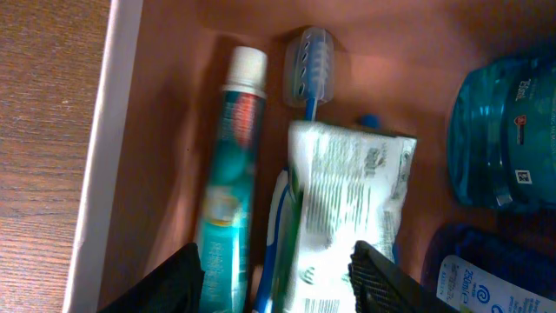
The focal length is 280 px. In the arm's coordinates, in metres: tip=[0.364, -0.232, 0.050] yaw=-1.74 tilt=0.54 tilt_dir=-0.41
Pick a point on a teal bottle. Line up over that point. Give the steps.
Teal bottle: at (502, 122)
Spot straight below the gripper: (262, 227)
Offset right in the image ≈ 0.109 m
Offset up in the image ≈ 0.054 m
Image right, in the arm's axes = (cos(yaw), sin(yaw)) = (cos(-1.74), sin(-1.74)) = (-0.168, -0.986)
Image up, in the arm's axes = (-sin(yaw), cos(yaw)) = (0.986, -0.168)
Move = offset right × image right + offset up × image up = 0.109 × (-0.168, -0.986) + 0.054 × (0.986, -0.168) = (0.035, -0.117) m
New position = tip + move = (0.364, -0.232) + (0.035, -0.117) = (0.399, -0.349) m
Length of the move = √(0.035² + (-0.117)²) = 0.122 m
Lined up already (within 0.02 m)? 0.122 ≥ 0.02, so no
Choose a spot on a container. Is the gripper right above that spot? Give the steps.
Container: at (412, 43)
Spot straight below the gripper: (262, 227)
Offset right in the image ≈ 0.074 m
Offset up in the image ≈ 0.096 m
Image right, in the arm's axes = (cos(yaw), sin(yaw)) = (cos(-1.74), sin(-1.74)) = (-0.168, -0.986)
Image up, in the arm's axes = (-sin(yaw), cos(yaw)) = (0.986, -0.168)
Move = offset right × image right + offset up × image up = 0.074 × (-0.168, -0.986) + 0.096 × (0.986, -0.168) = (0.082, -0.089) m
New position = tip + move = (0.364, -0.232) + (0.082, -0.089) = (0.446, -0.321) m
Length of the move = √(0.082² + (-0.089)²) = 0.121 m
Lined up (within 0.02 m)? 0.121 ≥ 0.02, so no
